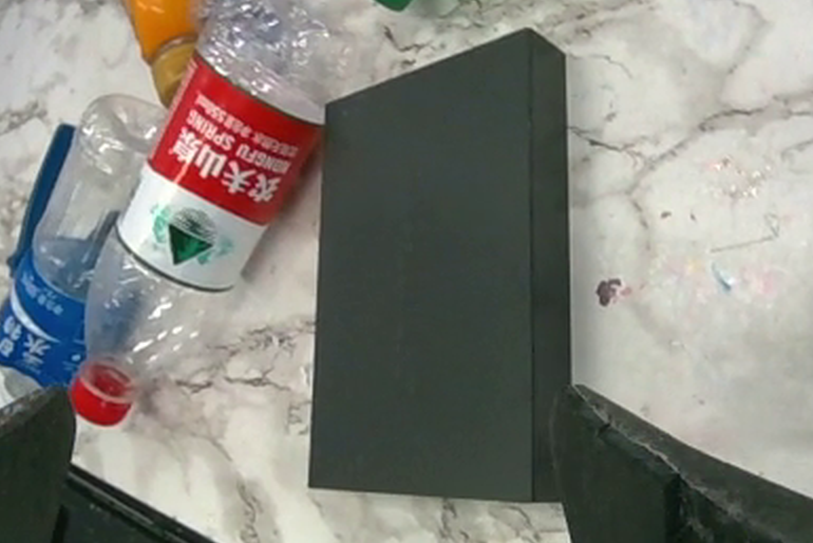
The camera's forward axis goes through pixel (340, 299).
Work out the vector from the gripper's fingertips to the blue-capped bottle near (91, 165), giving x, y, z in cm along the camera axes x right, y down, z forward.
(-11.6, -8.5, 25.6)

